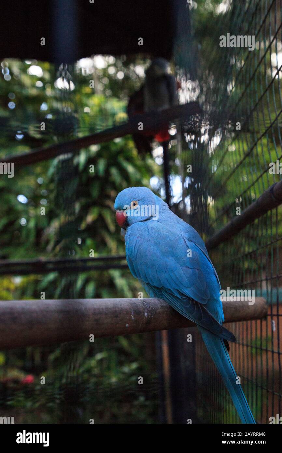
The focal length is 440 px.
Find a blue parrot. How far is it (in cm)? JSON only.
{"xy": [177, 274], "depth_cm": 55.7}
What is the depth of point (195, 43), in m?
0.771
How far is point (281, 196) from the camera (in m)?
0.529
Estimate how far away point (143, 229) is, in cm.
59.2
